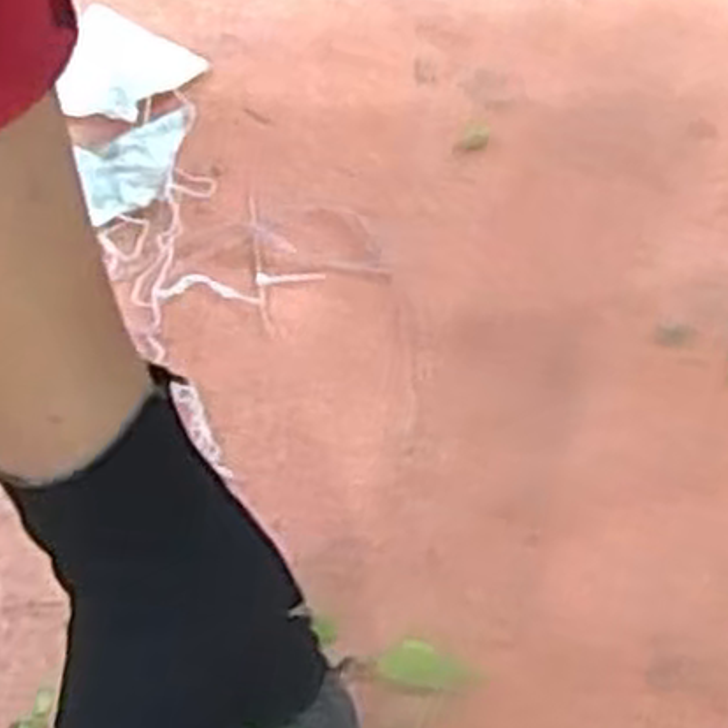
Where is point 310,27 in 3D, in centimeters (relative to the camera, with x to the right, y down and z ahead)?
(-3.1, -19.9, 75.9)

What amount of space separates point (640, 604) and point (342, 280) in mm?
215

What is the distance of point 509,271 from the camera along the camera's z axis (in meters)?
0.602

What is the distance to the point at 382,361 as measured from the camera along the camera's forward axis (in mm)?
580

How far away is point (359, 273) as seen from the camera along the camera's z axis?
61.6 cm

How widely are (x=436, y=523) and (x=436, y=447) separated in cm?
3.7

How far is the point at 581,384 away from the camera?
1.846 feet

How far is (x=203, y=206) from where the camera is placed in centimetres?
66.4

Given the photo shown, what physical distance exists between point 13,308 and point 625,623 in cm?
27.2

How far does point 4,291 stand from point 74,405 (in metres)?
0.034

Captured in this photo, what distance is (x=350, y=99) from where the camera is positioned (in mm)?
714

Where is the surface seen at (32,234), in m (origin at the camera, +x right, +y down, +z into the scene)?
(-0.080, -0.032, 0.322)

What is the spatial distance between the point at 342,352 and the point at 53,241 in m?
0.273

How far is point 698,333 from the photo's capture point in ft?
1.869

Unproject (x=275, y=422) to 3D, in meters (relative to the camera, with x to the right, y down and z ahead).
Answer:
(-0.038, 0.025, 0.575)

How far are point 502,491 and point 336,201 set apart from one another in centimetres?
19.6

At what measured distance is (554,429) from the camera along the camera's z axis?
0.550m

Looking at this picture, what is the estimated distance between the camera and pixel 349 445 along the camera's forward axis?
0.559 metres
